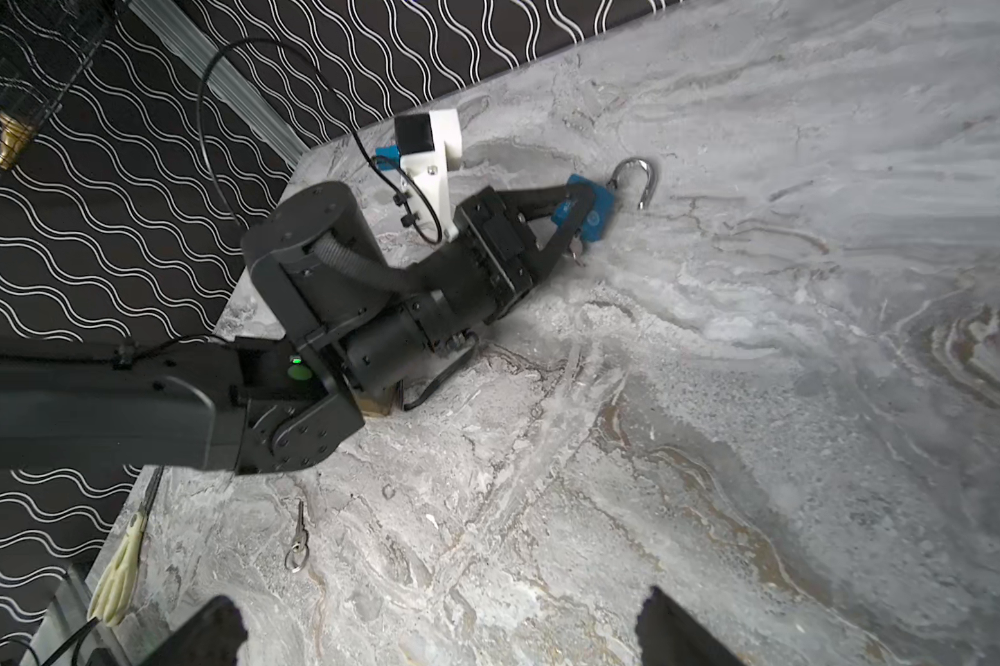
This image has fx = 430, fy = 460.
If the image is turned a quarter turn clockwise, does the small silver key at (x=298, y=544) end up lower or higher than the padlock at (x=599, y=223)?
Higher

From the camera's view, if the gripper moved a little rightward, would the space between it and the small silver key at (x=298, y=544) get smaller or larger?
Larger

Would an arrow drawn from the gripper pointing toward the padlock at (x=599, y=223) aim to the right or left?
Right

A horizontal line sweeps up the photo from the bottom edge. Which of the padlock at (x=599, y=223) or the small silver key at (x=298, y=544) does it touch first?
The small silver key

